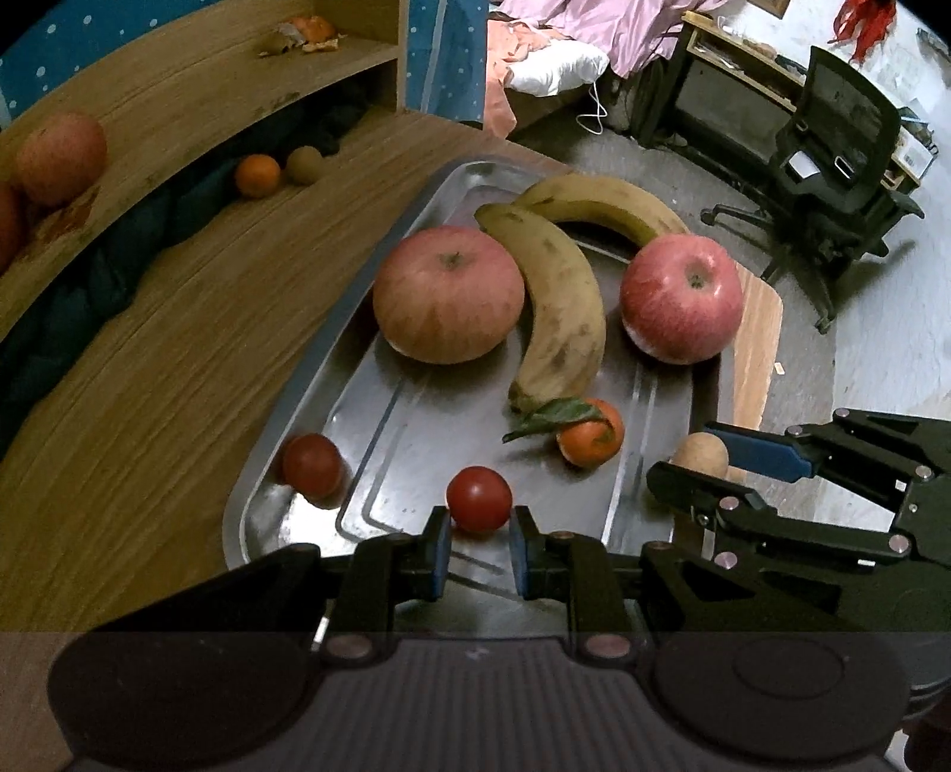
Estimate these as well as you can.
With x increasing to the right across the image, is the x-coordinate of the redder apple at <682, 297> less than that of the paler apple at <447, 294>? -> no
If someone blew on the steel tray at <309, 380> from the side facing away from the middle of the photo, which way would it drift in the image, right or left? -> right
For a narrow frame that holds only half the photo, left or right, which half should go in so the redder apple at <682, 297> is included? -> right
